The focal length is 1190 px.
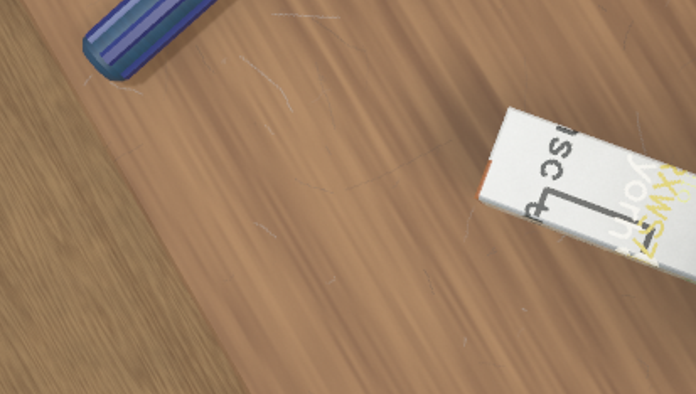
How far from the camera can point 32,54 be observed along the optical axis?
114.3cm

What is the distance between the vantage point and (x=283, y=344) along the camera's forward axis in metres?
0.430

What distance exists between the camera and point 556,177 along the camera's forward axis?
1.148 ft

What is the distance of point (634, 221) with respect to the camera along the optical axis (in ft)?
1.135

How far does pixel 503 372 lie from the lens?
0.418m

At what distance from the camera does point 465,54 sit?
42.4 centimetres

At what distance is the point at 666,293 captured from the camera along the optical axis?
411 mm

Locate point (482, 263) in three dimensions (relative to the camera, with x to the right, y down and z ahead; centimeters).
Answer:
(4.8, 2.4, 42.1)

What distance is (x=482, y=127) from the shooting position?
1.385ft

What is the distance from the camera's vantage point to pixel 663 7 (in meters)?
0.414

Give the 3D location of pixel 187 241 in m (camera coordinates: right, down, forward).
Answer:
(-0.059, 0.016, 0.437)
